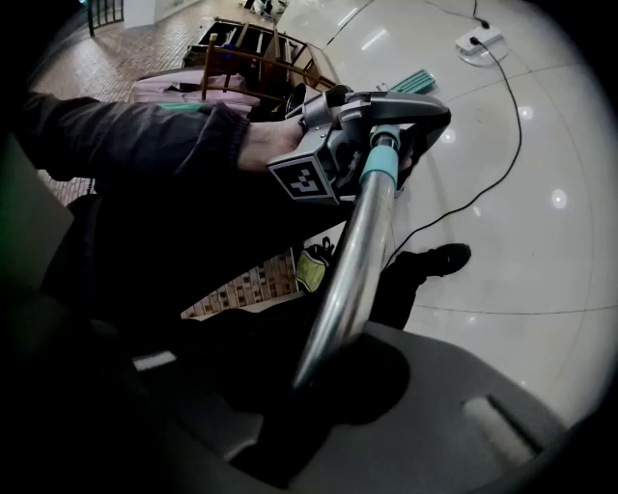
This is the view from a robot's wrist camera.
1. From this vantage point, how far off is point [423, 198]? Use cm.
46.5 cm
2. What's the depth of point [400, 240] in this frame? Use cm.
55.4 cm
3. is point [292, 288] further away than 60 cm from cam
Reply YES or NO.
YES
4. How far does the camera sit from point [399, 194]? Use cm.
53.7 cm
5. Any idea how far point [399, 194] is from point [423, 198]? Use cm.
10.1 cm
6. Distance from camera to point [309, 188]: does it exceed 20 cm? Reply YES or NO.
NO
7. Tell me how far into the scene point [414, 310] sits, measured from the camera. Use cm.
51.3 cm
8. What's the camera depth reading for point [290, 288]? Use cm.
108.9 cm
